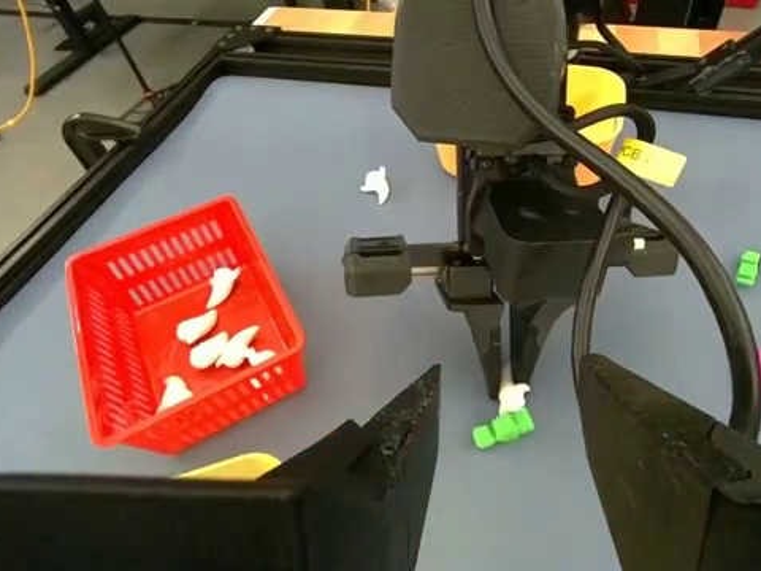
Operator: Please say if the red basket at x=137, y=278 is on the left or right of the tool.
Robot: Left
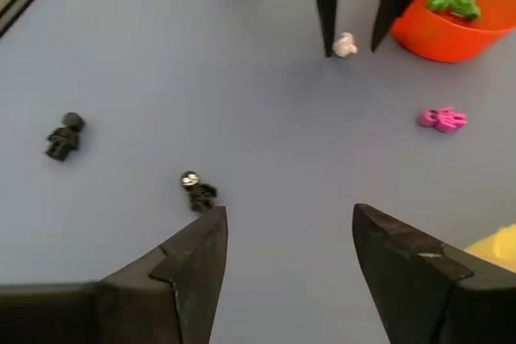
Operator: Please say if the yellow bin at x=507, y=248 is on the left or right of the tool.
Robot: Right
